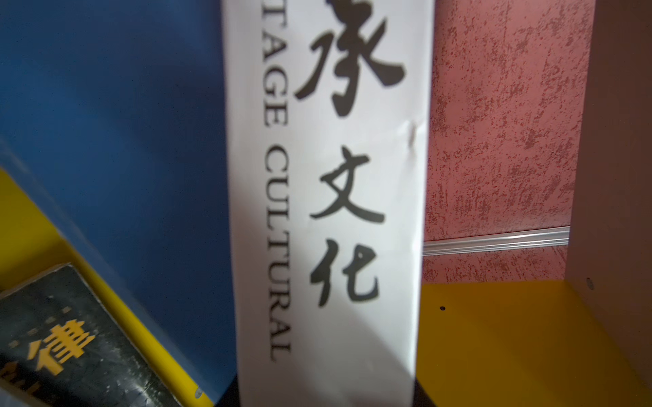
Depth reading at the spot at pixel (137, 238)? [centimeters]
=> That's 10.2 cm.
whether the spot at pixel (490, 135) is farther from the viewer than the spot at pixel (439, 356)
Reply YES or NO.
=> YES
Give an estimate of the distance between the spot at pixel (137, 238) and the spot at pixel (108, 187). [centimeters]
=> They're about 2.3 cm apart.
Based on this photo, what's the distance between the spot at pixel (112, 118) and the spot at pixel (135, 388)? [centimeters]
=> Best guess: 21.1 cm.
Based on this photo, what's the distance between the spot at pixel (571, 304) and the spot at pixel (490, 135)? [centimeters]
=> 26.9 cm
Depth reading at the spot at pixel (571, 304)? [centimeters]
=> 23.1 cm.
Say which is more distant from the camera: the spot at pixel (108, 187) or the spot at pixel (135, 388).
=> The spot at pixel (135, 388) is deeper.
